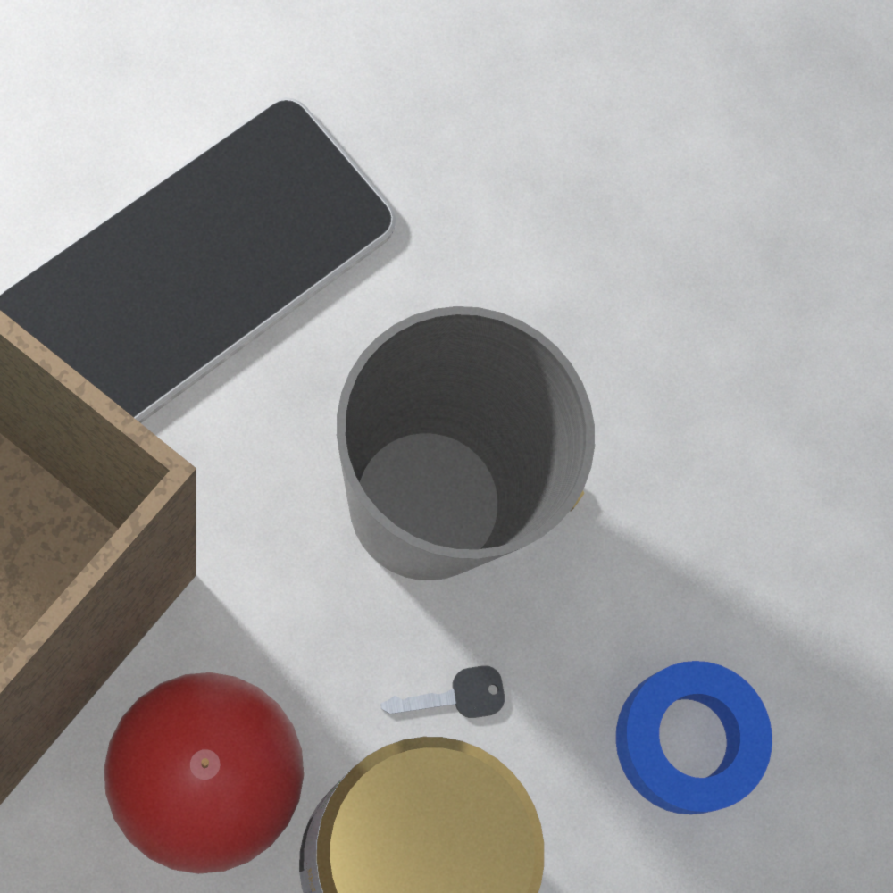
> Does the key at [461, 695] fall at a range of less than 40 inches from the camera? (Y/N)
Y
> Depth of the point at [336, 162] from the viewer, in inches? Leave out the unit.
29.1
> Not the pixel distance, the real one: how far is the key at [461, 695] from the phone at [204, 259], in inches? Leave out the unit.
7.9
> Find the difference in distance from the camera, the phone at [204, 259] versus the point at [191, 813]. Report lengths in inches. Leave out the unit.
4.3
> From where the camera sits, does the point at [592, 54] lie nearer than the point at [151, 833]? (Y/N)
N
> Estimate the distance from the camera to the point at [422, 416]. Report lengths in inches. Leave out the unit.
27.6
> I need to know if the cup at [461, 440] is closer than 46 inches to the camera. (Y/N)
Y
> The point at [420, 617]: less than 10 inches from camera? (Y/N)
N
